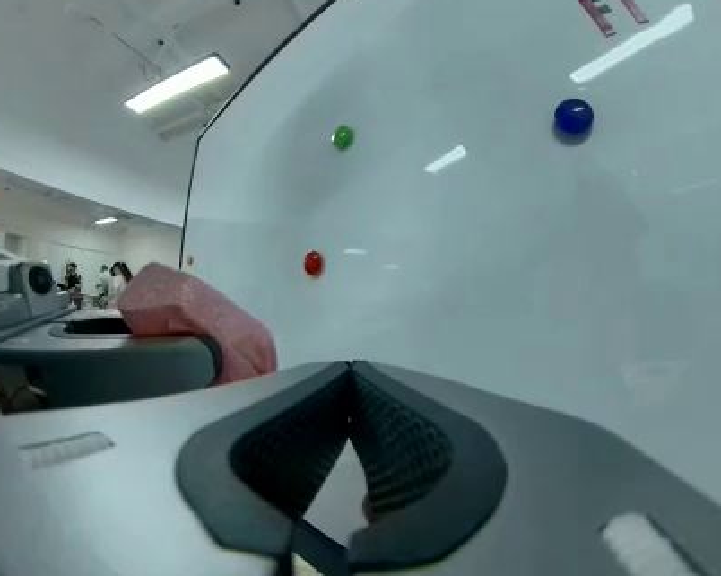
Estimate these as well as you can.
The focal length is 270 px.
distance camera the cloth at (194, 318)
Approximately 10.6cm
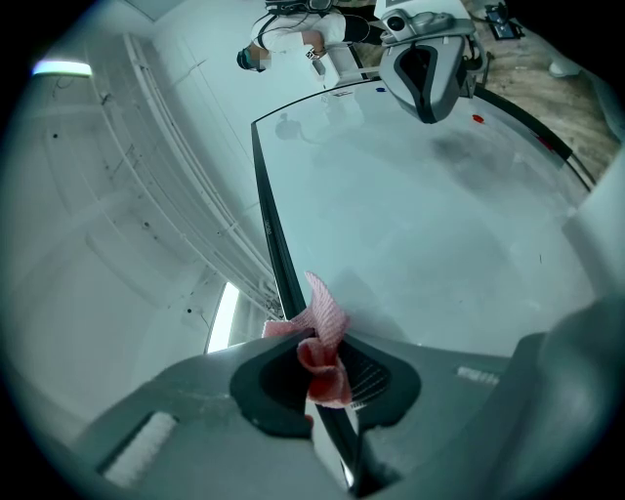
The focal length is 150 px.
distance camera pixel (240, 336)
Approximately 198.5cm
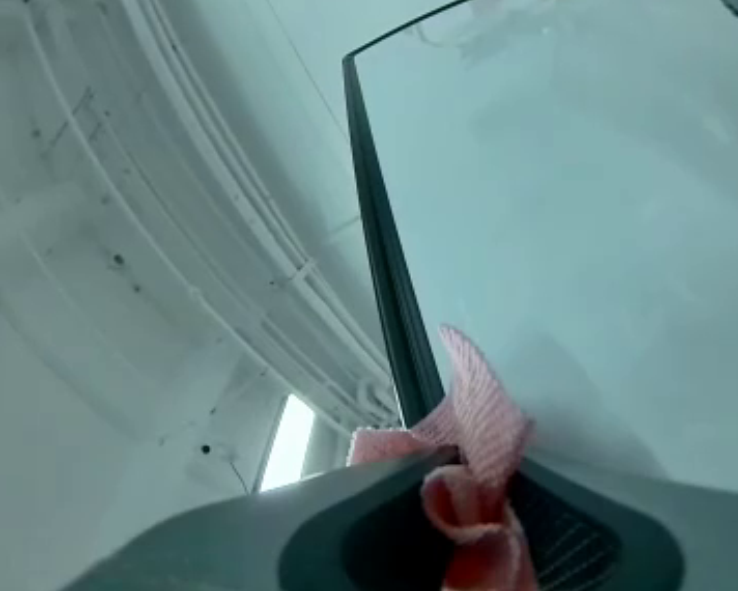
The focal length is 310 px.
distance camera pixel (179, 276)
Approximately 154.3cm
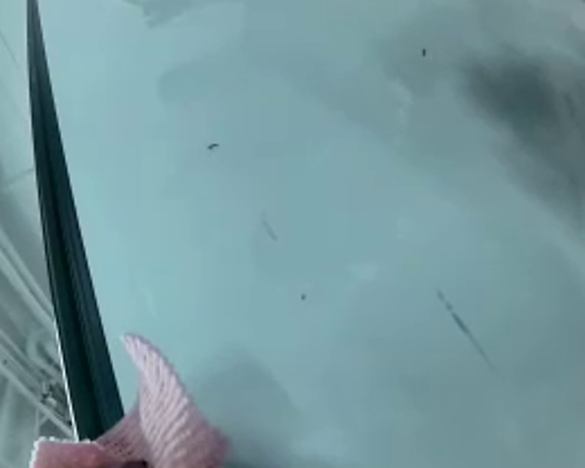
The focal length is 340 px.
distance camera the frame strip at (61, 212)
Approximately 14.7cm
